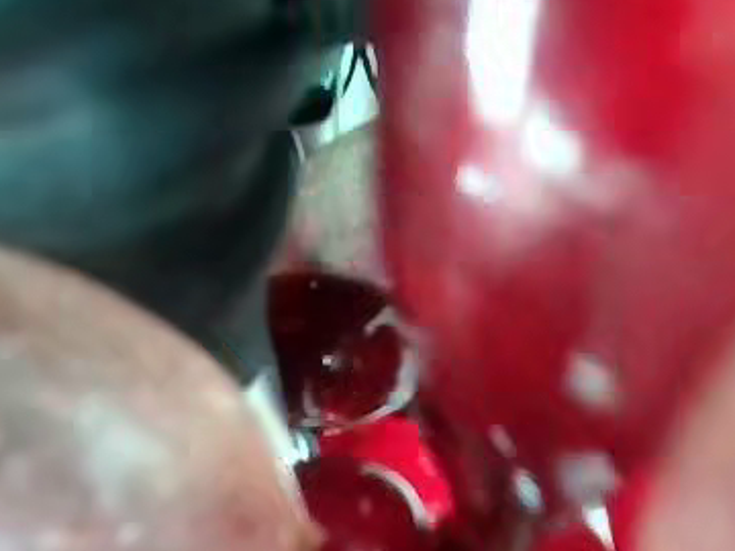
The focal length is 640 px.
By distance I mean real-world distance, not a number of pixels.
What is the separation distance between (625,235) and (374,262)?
0.190ft

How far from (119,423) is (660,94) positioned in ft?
0.281

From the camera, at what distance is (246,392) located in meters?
0.084

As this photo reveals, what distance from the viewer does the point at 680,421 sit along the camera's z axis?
10.2cm

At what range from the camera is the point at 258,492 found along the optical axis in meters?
0.074

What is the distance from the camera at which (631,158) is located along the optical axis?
0.100 metres

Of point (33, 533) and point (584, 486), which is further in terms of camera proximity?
point (584, 486)

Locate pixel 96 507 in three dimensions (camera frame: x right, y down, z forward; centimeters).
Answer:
(-2.8, 2.3, 6.1)

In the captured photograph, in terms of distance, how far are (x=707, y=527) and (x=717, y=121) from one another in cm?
5.8

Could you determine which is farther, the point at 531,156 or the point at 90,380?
the point at 531,156

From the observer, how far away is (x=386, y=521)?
0.306 ft

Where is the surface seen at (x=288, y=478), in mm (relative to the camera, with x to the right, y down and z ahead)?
(-10, 26, 81)

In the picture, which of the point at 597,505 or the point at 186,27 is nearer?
the point at 186,27

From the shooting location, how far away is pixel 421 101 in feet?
0.348

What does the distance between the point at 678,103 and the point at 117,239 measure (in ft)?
0.264

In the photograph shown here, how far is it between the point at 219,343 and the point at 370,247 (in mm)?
74

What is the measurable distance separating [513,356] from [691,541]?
37mm

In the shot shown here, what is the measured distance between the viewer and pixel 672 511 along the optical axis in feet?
0.289

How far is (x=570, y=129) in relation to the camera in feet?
0.326

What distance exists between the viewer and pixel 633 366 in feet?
0.338

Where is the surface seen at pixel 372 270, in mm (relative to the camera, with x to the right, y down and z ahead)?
(1, -1, 143)
